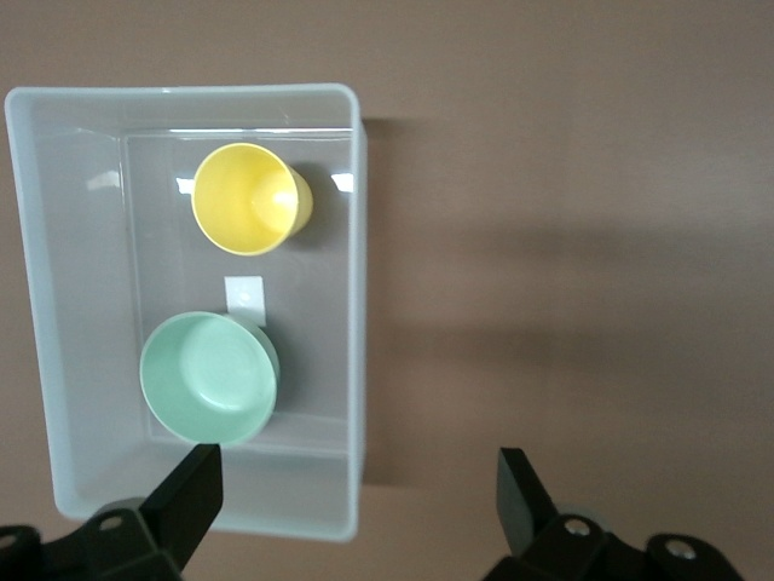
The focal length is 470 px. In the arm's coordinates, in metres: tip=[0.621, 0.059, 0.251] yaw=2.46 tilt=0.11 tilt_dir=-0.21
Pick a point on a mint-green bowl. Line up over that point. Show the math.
Mint-green bowl: pixel (208, 363)
Going straight down, the gripper lands at: (407, 326)
Gap right in the image: about -0.187 m
Gap up in the image: about -0.036 m
Image right, in the arm's axes = (cos(yaw), sin(yaw)) = (cos(2.46), sin(2.46)) = (-0.777, 0.630)
Image up, in the arm's axes = (-sin(yaw), cos(yaw)) = (-0.630, -0.777)
Move = gap right * image right + gap up * image up = -0.187 * (-0.777, 0.630) + (-0.036) * (-0.630, -0.777) = (0.168, -0.090) m
Target = tip + move = (0.621, 0.059) + (0.168, -0.090) = (0.789, -0.031) m
Distance to move = sqrt(0.168^2 + (-0.090)^2) = 0.191 m
Lined up before the move (within 0.02 m)? 0.191 >= 0.02, so no
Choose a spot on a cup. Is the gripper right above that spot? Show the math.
Cup: pixel (250, 200)
Going straight down, the gripper lands at: (407, 326)
Gap right in the image: about -0.132 m
Gap up in the image: about 0.113 m
Image right, in the arm's axes = (cos(yaw), sin(yaw)) = (cos(2.46), sin(2.46)) = (-0.777, 0.630)
Image up, in the arm's axes = (-sin(yaw), cos(yaw)) = (-0.630, -0.777)
Move = gap right * image right + gap up * image up = -0.132 * (-0.777, 0.630) + 0.113 * (-0.630, -0.777) = (0.031, -0.171) m
Target = tip + move = (0.621, 0.059) + (0.031, -0.171) = (0.652, -0.112) m
Distance to move = sqrt(0.031^2 + (-0.171)^2) = 0.174 m
Lined up (within 0.02 m)? 0.174 >= 0.02, so no
